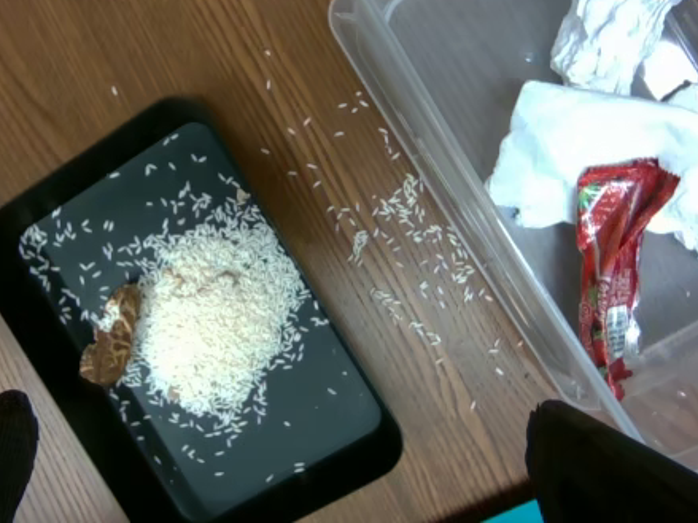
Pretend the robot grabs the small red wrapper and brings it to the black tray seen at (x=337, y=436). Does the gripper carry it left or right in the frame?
left
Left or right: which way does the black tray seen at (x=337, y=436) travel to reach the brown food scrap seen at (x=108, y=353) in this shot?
left
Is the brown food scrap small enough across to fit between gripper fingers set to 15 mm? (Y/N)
N
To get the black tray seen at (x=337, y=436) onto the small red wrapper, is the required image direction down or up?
up
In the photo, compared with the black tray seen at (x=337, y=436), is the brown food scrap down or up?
up
